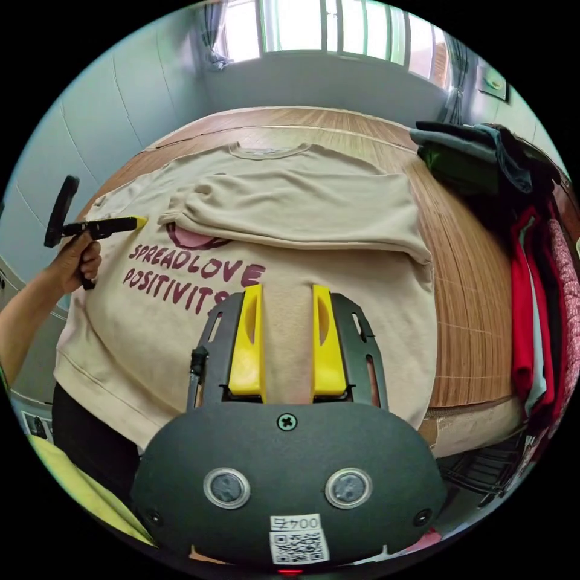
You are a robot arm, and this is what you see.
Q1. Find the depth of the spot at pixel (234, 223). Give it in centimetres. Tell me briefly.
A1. 18.7 centimeters, roughly.

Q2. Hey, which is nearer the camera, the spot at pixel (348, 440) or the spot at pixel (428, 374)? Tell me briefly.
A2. I'd say the spot at pixel (348, 440).

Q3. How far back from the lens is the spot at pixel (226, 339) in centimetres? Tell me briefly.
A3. The depth is 7.8 centimeters.

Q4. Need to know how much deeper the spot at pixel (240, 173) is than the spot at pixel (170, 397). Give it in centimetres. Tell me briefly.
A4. The spot at pixel (240, 173) is 14.0 centimeters farther back.

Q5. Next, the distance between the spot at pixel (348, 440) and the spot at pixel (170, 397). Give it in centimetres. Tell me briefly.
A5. The distance is about 16.5 centimeters.

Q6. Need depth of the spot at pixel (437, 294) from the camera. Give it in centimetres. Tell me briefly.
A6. I'd say 15.7 centimeters.

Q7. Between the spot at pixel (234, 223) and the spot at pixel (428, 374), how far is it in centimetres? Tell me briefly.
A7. Roughly 26.3 centimeters in a straight line.

